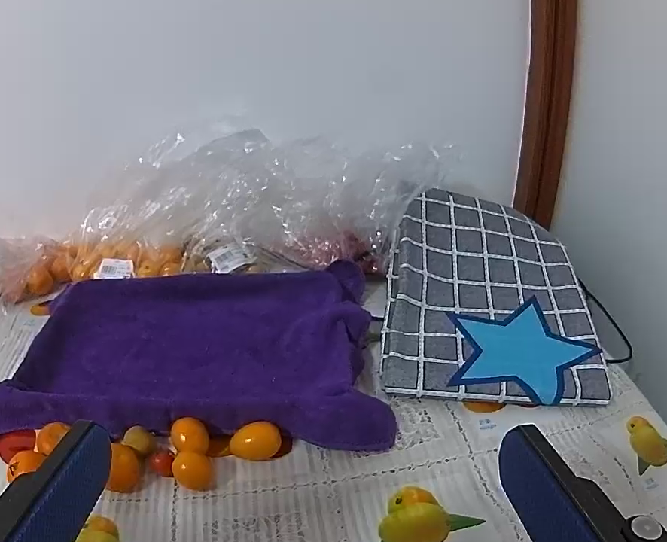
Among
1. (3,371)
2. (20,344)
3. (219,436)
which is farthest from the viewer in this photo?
(20,344)

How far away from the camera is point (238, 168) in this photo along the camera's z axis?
2.003 feet

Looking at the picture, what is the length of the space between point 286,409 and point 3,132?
584mm

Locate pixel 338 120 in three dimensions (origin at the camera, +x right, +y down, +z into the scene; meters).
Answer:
(0.009, -0.216, 0.646)

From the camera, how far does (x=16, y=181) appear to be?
58.4 centimetres

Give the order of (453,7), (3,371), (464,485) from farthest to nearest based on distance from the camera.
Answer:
(453,7) → (3,371) → (464,485)

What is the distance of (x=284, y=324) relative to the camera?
1.658 feet

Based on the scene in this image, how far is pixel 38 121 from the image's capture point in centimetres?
55.1

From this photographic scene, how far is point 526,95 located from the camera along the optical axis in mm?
667

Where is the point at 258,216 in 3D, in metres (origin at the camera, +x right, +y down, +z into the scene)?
(-0.097, -0.072, 0.601)

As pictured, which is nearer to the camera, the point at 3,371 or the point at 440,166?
the point at 3,371

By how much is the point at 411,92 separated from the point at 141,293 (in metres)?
0.466

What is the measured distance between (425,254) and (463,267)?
4.8 centimetres

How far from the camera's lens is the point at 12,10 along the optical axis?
45.7 cm

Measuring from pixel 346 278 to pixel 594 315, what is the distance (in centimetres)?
35.7

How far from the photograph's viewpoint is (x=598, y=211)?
593 mm

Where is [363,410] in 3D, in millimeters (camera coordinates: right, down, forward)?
(25, 114, 369)

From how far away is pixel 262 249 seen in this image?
0.580 m

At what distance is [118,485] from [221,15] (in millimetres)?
561

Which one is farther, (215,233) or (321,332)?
(215,233)

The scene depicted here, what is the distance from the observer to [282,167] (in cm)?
51.1

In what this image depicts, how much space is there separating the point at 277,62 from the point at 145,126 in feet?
0.667
